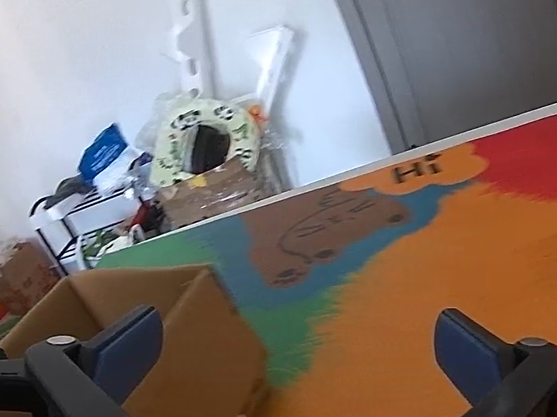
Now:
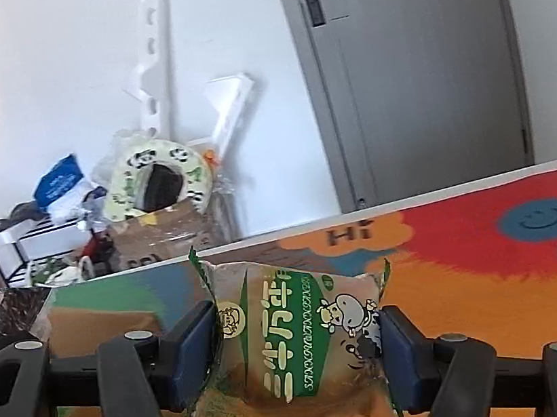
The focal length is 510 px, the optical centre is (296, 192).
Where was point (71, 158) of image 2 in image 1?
[114, 127]
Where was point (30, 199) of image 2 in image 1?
[75, 173]
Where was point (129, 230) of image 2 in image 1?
[178, 194]
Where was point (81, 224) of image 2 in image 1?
[129, 193]
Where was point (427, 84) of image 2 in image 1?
[471, 23]
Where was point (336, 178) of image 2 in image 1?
[386, 125]
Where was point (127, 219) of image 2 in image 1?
[175, 183]
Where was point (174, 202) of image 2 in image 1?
[222, 162]
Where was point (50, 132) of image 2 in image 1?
[90, 104]
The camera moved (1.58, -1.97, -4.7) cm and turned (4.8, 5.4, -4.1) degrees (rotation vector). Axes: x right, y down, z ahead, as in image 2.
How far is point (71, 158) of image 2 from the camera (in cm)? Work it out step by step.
In image 1: (114, 127)
Lens distortion: too large to triangulate
Depth by eye ≈ 205.2 cm
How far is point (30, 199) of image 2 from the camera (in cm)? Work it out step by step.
In image 1: (75, 173)
Lens distortion: too large to triangulate
Depth by eye ≈ 215.8 cm
